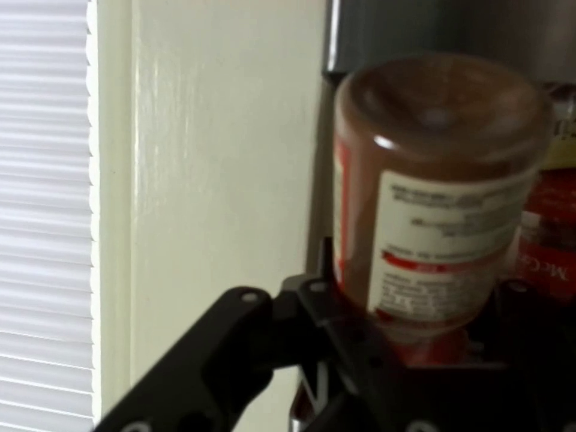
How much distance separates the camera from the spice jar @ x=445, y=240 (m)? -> Roughly 0.096 m
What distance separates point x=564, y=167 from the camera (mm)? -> Roughly 140 mm
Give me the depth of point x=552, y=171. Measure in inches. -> Roughly 5.6 in
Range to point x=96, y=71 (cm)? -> Roughly 31.2 cm
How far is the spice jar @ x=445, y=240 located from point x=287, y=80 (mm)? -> Roughly 113 mm
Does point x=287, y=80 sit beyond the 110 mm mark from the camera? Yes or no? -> Yes
